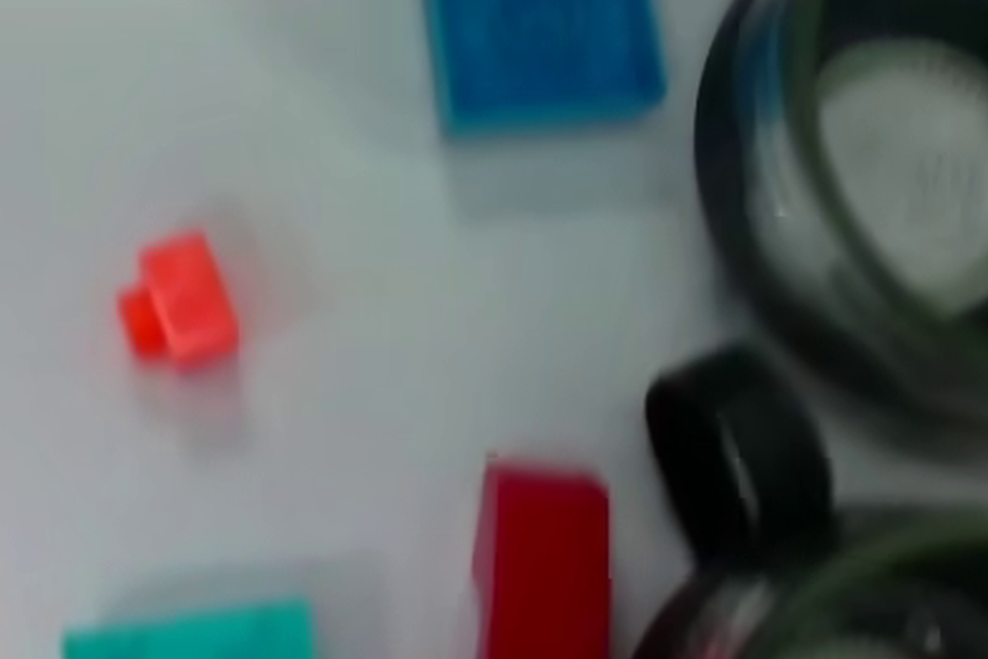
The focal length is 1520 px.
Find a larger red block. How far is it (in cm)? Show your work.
Pixel: (541, 569)
Edge pixels: (480, 599), (610, 603)
Size in the image = sqrt((610 - 480)^2 + (603 - 599)^2) = 130 px
Real size ≈ 1.8 cm
Distance from the camera = focal length * real size / size in the image = 1520 * 1.8 / 130 = 21.0 cm
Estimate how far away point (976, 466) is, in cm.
22.4
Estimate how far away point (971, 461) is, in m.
0.224
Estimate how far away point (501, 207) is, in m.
0.229
